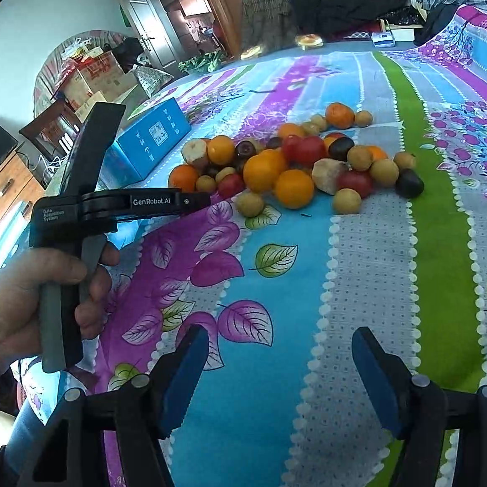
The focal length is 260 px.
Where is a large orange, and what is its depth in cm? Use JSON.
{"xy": [293, 188], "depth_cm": 21.4}
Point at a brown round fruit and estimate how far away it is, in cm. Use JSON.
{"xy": [360, 158], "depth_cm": 19.3}
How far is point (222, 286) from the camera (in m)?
0.193
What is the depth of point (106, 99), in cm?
110.9
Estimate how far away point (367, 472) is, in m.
0.091
